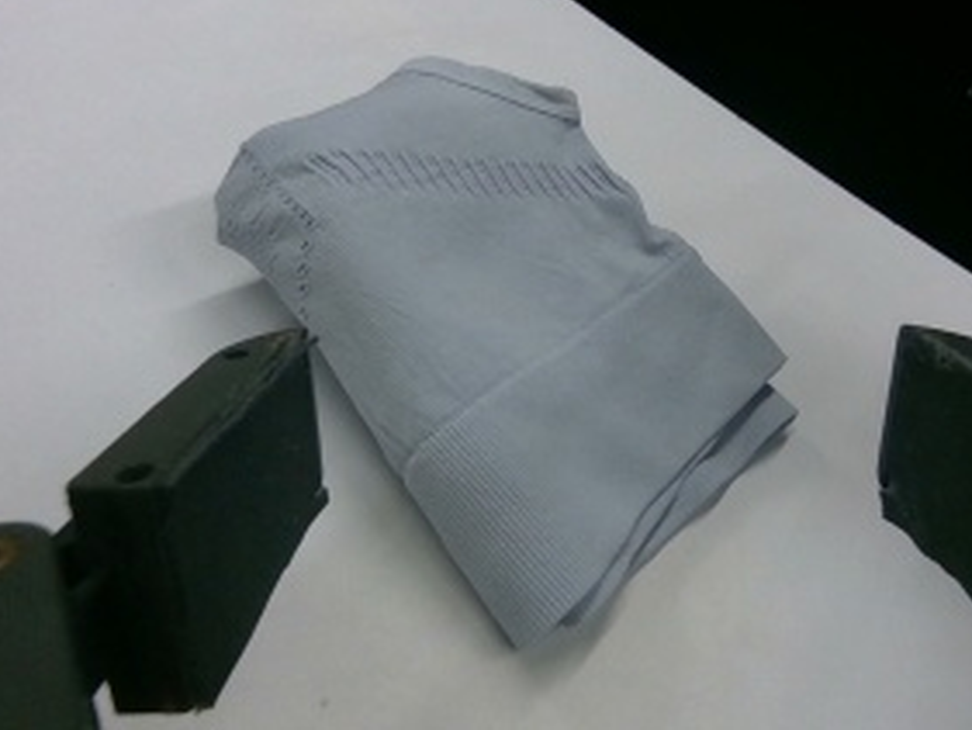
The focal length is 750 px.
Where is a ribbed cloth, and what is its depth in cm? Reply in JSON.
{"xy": [551, 358], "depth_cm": 23.0}
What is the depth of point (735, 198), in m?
0.440
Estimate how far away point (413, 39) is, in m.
0.429
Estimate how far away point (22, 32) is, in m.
0.302
